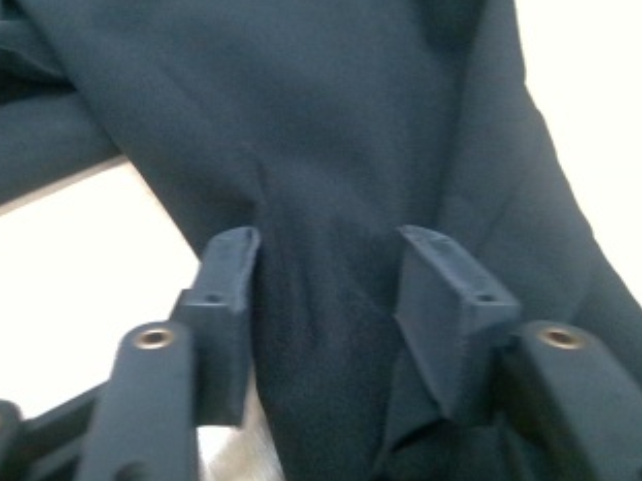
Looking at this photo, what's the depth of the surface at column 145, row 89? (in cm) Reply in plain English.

12.2 cm.

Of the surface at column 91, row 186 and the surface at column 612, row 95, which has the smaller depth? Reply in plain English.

The surface at column 91, row 186 is closer to the camera.

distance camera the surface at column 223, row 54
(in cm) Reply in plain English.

Roughly 13.7 cm from the viewpoint.

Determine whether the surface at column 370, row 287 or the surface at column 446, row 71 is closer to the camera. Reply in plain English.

The surface at column 370, row 287 is the nearer one.

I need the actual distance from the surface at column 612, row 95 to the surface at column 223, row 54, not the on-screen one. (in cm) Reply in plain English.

About 13.4 cm.

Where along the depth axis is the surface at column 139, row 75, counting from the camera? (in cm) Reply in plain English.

It's about 12.4 cm away.

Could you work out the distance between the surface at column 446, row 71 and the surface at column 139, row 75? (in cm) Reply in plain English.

Roughly 10.3 cm in a straight line.

